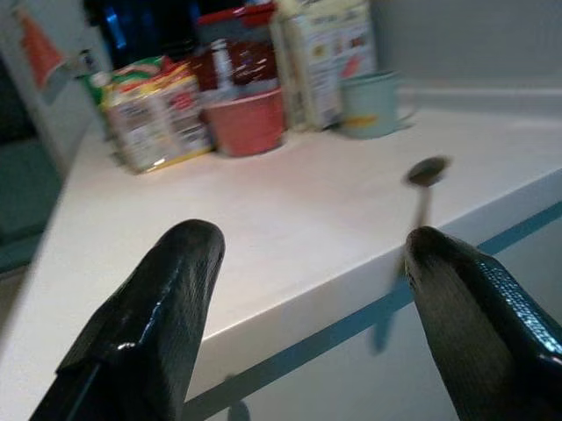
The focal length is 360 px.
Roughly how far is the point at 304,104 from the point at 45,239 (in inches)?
16.27

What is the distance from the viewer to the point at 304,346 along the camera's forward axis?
264mm

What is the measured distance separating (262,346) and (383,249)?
0.105 metres

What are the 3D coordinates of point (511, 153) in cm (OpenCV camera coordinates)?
(22.8, -5.7, 35.9)

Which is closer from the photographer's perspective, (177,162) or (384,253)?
(384,253)

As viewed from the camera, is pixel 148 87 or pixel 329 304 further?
pixel 148 87

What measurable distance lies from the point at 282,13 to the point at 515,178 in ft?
1.344

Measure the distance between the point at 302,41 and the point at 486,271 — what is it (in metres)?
0.539

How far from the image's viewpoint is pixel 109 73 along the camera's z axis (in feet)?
2.022

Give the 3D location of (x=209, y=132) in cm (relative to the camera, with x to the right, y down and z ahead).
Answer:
(-12.8, -13.0, 60.1)

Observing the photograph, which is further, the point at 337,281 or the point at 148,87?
the point at 148,87

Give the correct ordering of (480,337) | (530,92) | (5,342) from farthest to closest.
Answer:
(530,92) > (5,342) > (480,337)

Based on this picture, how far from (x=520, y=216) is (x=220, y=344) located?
27.1 centimetres

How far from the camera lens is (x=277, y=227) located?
0.310 meters

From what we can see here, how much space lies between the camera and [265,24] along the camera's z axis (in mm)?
616

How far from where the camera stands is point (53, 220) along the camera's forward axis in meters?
0.445

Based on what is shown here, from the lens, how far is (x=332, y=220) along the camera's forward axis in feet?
0.994

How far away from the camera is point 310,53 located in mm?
545

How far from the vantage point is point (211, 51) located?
58.0 centimetres

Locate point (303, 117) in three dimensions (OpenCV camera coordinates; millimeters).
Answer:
(31, -157, 609)

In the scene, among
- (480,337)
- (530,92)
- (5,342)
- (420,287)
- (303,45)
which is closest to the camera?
(480,337)

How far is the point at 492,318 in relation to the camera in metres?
0.064

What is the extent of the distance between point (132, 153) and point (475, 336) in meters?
0.571
